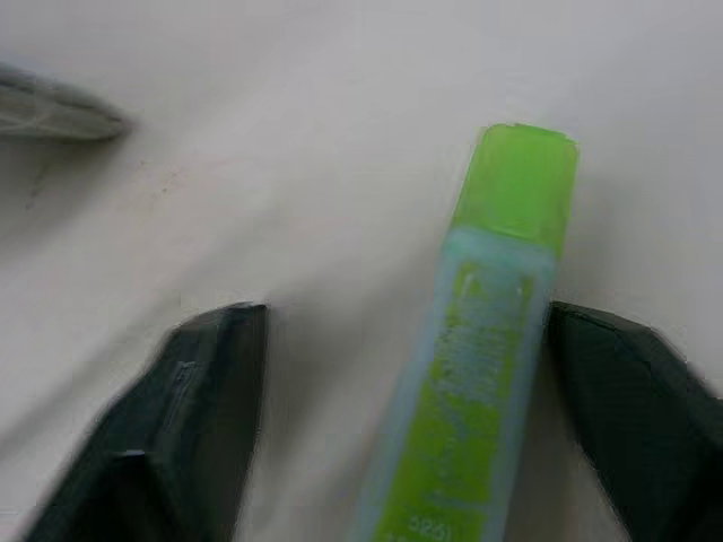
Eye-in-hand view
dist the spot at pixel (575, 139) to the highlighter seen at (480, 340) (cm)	6.9
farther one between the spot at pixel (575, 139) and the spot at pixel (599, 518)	spot at pixel (575, 139)
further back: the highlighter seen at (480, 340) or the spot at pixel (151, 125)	spot at pixel (151, 125)
